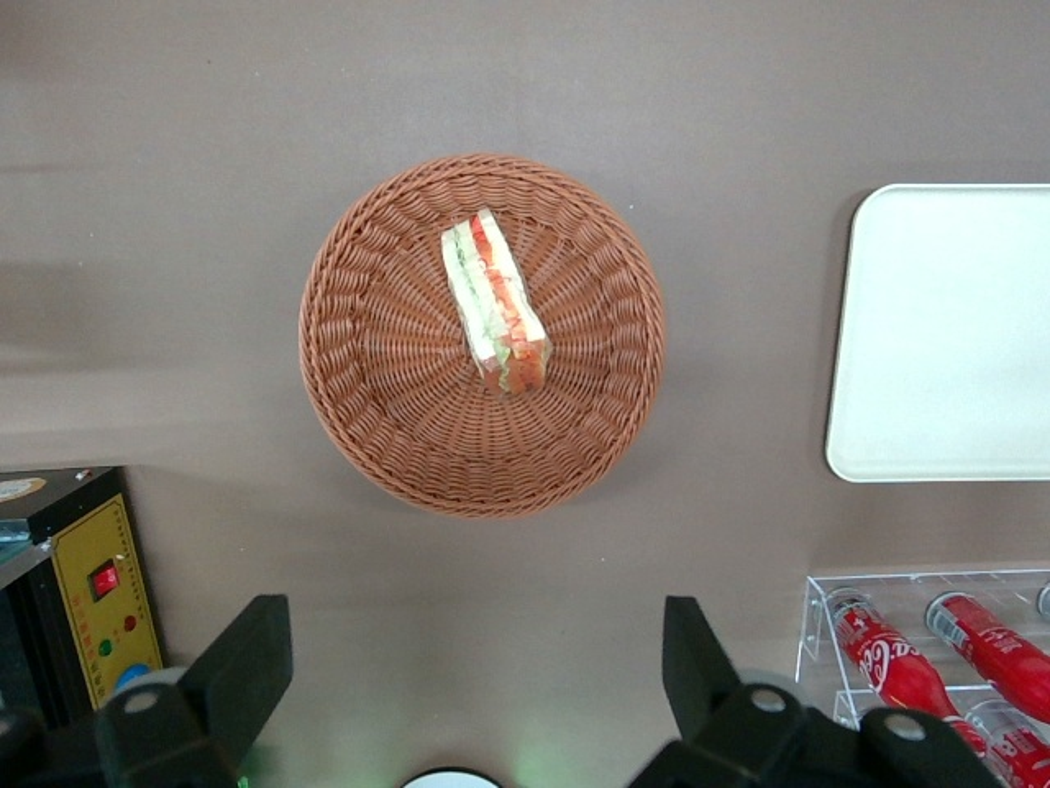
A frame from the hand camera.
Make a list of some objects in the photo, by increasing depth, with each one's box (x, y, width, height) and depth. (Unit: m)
1. wrapped sandwich: [441, 208, 110, 186], 0.441 m
2. red soda bottle: [829, 588, 157, 167], 0.530 m
3. red soda bottle: [925, 593, 125, 129], 0.539 m
4. brown wicker basket: [300, 154, 364, 363], 0.561 m
5. white tray: [825, 186, 225, 297], 0.576 m
6. clear plastic bin: [796, 570, 254, 159], 0.650 m

